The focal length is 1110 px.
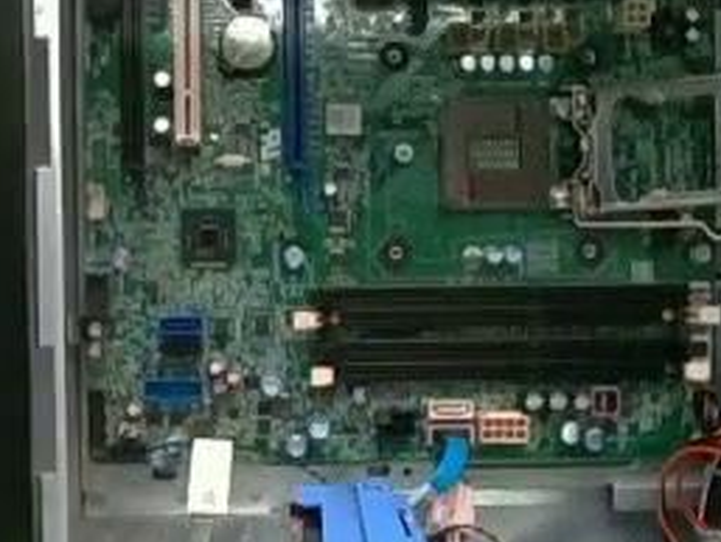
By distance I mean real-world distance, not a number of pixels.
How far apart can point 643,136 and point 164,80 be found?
184 millimetres

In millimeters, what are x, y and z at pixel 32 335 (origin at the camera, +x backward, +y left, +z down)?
(-266, 80, 16)

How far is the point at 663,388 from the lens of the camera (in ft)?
1.421

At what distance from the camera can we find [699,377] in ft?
1.359

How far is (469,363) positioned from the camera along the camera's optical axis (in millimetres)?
422

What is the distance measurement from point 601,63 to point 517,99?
0.035m

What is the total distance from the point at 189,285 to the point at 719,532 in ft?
0.702

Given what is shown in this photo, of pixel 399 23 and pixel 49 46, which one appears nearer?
pixel 49 46

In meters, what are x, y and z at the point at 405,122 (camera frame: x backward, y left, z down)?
(-0.428, -0.017, -0.056)

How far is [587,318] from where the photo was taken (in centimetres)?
42.7

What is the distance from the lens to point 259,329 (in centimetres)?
42.2

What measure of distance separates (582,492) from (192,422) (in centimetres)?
15.6

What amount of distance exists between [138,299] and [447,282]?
0.118m

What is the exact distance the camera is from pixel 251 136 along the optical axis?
0.423 meters

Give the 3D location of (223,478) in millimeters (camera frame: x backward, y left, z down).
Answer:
(-361, 45, 68)

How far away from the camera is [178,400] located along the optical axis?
415mm

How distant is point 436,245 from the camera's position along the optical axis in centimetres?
42.8

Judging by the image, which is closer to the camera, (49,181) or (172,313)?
(49,181)

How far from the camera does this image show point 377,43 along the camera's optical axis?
16.86 inches

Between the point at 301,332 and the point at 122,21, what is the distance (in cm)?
13.5

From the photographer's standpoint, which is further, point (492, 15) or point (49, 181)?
point (492, 15)
